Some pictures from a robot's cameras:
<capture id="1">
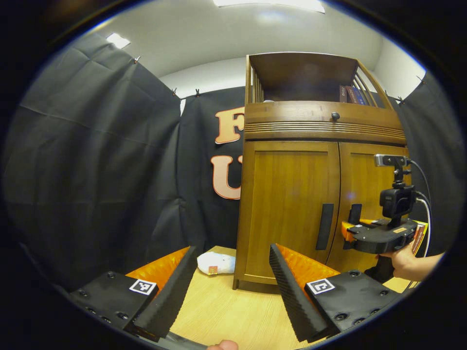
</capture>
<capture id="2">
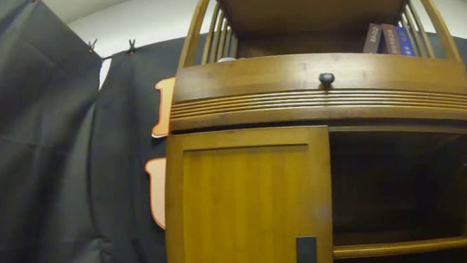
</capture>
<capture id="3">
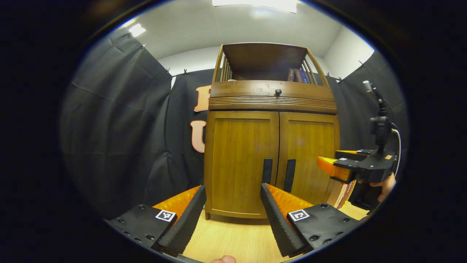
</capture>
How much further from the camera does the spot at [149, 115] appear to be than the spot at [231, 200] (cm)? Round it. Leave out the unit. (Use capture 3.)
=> 43
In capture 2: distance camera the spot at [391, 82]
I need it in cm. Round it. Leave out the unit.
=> 45
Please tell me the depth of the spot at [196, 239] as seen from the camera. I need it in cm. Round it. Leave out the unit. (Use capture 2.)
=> 46
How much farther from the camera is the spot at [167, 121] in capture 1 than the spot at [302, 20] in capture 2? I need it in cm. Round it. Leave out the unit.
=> 18
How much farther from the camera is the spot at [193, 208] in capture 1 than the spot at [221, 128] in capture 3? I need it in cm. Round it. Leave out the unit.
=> 69
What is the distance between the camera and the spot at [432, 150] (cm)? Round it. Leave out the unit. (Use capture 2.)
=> 56
